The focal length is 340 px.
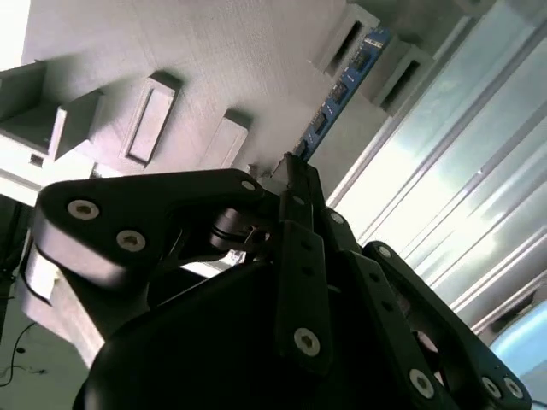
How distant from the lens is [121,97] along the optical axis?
8.05 inches

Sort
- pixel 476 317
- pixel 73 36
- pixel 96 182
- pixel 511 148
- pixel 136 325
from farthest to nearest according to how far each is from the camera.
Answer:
pixel 476 317 → pixel 511 148 → pixel 73 36 → pixel 96 182 → pixel 136 325

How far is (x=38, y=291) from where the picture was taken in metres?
0.081

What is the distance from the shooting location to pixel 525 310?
0.269 m

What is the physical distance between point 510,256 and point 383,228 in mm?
114

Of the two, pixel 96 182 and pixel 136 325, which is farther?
pixel 96 182

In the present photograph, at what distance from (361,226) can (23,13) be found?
0.826ft

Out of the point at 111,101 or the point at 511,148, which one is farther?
the point at 511,148

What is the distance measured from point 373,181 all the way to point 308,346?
0.624ft

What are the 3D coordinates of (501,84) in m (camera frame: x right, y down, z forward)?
(0.141, -0.072, 0.206)

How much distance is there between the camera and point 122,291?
0.237 ft

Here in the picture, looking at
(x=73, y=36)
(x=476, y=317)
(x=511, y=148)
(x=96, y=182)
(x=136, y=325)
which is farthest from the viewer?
(x=476, y=317)

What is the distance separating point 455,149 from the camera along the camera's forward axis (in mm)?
228

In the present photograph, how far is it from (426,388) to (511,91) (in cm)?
21.2

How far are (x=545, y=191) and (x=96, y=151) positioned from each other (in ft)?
1.044

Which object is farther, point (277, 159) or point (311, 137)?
point (277, 159)

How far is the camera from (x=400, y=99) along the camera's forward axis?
0.180 m

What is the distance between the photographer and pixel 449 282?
11.41 inches

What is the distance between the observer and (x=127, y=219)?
0.261 feet

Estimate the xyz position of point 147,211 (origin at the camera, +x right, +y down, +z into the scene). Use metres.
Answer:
(-0.031, 0.002, 0.084)

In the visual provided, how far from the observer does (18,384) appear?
1579 millimetres

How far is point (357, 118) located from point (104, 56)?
154 millimetres

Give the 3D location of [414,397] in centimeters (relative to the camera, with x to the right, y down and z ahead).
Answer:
(2.6, 3.6, 6.3)
